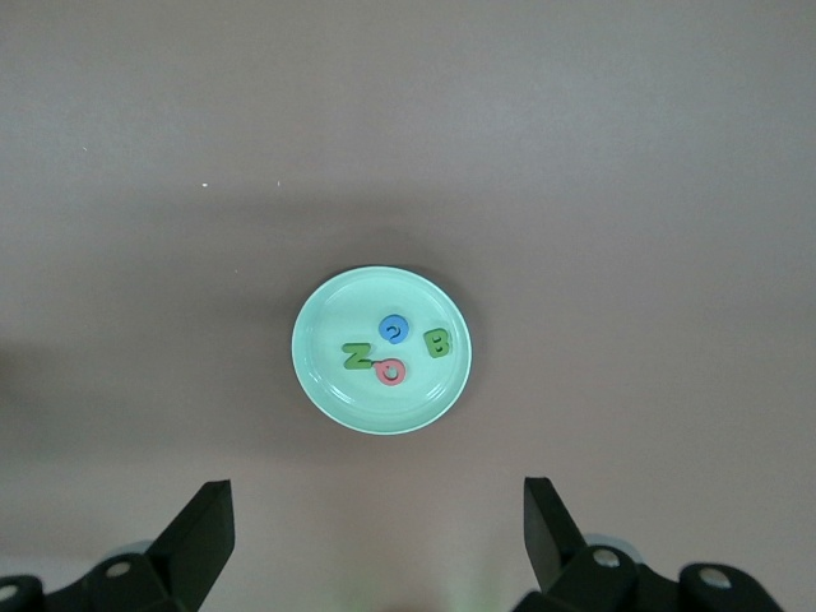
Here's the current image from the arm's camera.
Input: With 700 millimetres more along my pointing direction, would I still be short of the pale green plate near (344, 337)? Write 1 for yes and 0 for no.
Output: 0
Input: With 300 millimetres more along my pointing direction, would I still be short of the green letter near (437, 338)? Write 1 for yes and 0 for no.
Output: 1
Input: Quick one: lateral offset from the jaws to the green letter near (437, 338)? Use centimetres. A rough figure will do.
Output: 4 to the right
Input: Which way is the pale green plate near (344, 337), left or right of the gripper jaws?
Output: left
